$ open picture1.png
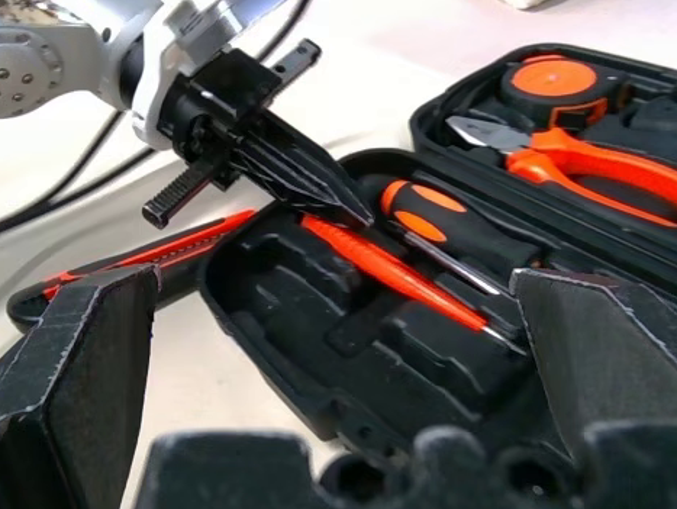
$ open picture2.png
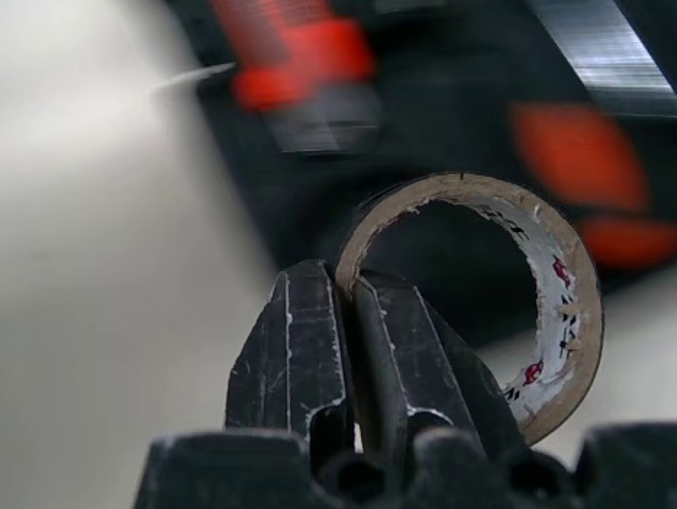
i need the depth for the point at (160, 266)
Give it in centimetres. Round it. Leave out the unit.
17
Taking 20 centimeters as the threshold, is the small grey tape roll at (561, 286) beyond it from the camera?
no
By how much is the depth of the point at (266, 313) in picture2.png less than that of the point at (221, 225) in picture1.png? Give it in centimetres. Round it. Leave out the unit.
22
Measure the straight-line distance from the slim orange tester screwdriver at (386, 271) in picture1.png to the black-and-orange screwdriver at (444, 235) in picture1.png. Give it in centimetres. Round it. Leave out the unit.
3
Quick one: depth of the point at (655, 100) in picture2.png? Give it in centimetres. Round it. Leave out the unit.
16
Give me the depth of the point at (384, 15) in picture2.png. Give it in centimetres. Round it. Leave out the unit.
17
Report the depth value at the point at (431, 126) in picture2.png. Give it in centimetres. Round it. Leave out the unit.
16
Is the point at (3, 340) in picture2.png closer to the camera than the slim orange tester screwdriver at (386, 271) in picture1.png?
yes
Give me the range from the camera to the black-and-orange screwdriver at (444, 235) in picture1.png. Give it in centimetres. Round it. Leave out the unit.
26
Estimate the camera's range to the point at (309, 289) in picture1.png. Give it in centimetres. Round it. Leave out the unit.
26
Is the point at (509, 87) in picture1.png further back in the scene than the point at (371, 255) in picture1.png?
yes
